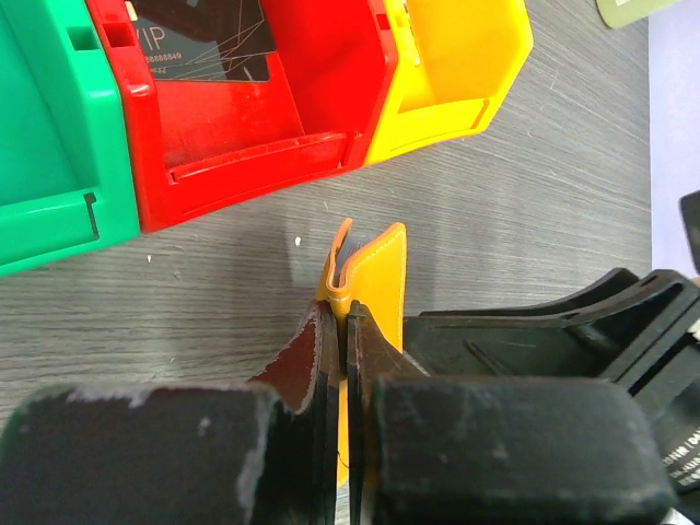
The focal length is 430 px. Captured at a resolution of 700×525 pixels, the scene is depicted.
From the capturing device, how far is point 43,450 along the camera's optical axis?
3.1cm

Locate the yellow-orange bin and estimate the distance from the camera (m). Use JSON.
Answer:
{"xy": [450, 67], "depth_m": 0.298}

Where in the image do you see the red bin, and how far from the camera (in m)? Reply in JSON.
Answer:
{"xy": [328, 77], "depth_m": 0.220}

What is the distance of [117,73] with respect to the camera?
12.6cm

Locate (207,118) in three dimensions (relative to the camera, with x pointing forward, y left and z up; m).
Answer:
(0.217, 0.073, 0.074)

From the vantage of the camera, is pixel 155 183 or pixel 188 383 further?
pixel 188 383

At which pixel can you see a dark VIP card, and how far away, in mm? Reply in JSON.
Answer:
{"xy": [207, 38], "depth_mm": 218}

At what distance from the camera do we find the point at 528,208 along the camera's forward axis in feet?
1.259

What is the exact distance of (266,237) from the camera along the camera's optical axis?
23.6 centimetres

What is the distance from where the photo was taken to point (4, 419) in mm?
167

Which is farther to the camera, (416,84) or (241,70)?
(416,84)

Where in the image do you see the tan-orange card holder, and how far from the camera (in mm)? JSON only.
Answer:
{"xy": [377, 268], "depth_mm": 156}

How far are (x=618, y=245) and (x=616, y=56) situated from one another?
0.228 m

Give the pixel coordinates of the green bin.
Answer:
(54, 119)

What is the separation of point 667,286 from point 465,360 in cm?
8.5

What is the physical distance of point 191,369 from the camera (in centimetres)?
21.0

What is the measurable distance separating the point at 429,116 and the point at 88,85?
0.181m

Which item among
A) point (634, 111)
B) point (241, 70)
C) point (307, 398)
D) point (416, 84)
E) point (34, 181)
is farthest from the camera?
point (634, 111)

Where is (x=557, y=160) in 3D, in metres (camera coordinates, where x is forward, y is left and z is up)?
(0.416, -0.201, 0.102)

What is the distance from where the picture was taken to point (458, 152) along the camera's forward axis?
33.3 centimetres

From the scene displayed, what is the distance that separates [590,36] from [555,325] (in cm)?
44.0

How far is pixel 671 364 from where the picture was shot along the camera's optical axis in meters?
0.161
